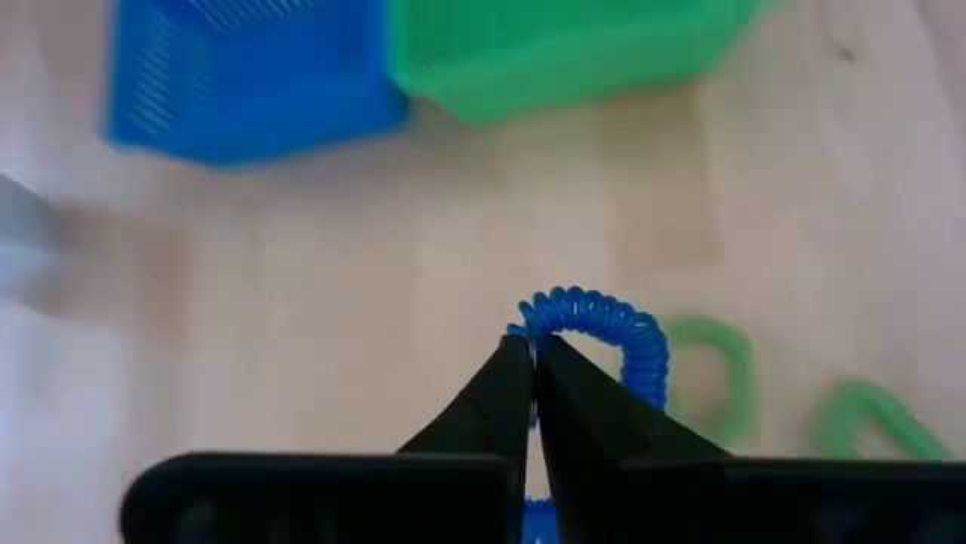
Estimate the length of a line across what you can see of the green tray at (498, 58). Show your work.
Actual span ≈ 13.6 cm
Opposite edges: (390, 62), (714, 62)
Span in pixels = 714 − 390 = 324 px
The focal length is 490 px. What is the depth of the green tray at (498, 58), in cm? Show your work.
Distance = focal length × actual span ÷ span in pixels = 490 × 13.6 ÷ 324 = 20.6 cm
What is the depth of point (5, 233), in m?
0.271
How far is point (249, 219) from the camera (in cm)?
28.1
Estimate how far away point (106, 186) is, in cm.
31.8
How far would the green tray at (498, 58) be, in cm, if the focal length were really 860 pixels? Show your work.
Distance = focal length × actual span ÷ span in pixels = 860 × 13.6 ÷ 324 = 36.1 cm
